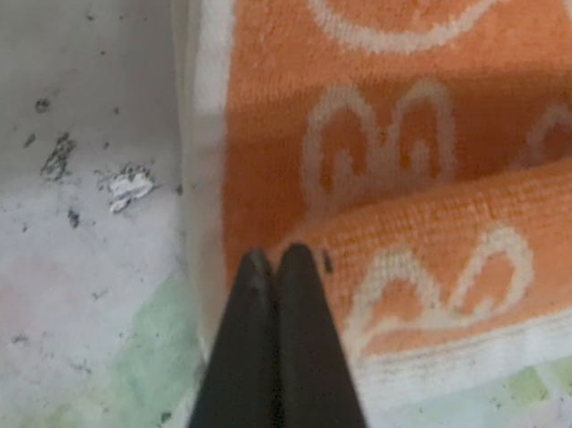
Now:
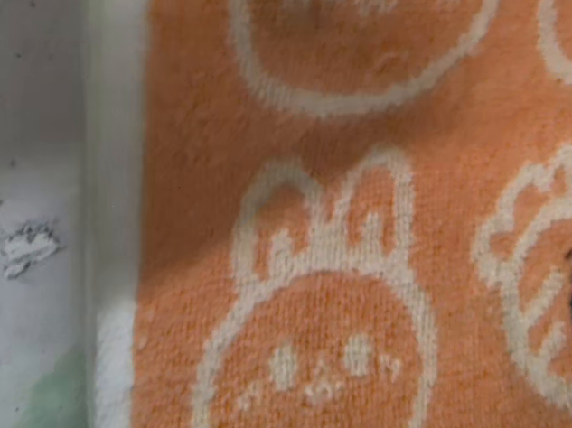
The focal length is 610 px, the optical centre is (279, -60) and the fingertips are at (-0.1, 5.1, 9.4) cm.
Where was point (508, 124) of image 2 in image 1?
[536, 67]
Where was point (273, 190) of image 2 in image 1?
[334, 112]
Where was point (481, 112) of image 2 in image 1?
[512, 55]
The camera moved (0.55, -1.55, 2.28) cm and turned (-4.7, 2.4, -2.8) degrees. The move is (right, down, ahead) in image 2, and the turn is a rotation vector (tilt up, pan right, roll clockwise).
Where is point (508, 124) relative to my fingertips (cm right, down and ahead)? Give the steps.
In image 1: (536, 67)
Lens distortion: small
Without the rotation = (536, 67) rotated by (4.7, -2.4, 2.8) degrees = (498, 25)
Parallax in y = 25 − 124 = -99 px
Pixels from centre = 25 − (-60) = 85 px
Depth = (focal length × move down − pixels from centre × move ahead) / parallax = (610 × (-1.55) − 85 × 2.28) / (-99) = (-945.5 − 193.8) / (-99) = -1139.3 / (-99) = 11.5 cm
Right of the camera ≈ 4.3 cm
Down from the camera ≈ 3.3 cm
From the fingertips = (right, down, depth) − fingertips = (4.3, 3.3, 11.5) − (-0.1, 5.1, 9.4) = (4.4, -1.8, 2.1) cm
Between the fingers? no
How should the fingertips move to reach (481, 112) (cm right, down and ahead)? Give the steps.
In image 1: (512, 55)
Lens distortion: small
Without the rotation = (512, 55) rotated by (4.7, -2.4, 2.8) degrees = (476, 13)
Parallax in y = 13 − 112 = -99 px
Pixels from centre = 13 − (-60) = 73 px
Depth = (focal length × move down − pixels from centre × move ahead) / parallax = (610 × (-1.55) − 73 × 2.28) / (-99) = (-945.5 − 166.44) / (-99) = -1111.94 / (-99) = 11.2 cm
Right of the camera ≈ 3.7 cm
Down from the camera ≈ 3.0 cm
From the fingertips = (right, down, depth) − fingertips = (3.7, 3.0, 11.2) − (-0.1, 5.1, 9.4) = (3.8, -2.1, 1.8) cm
Between the fingers? no
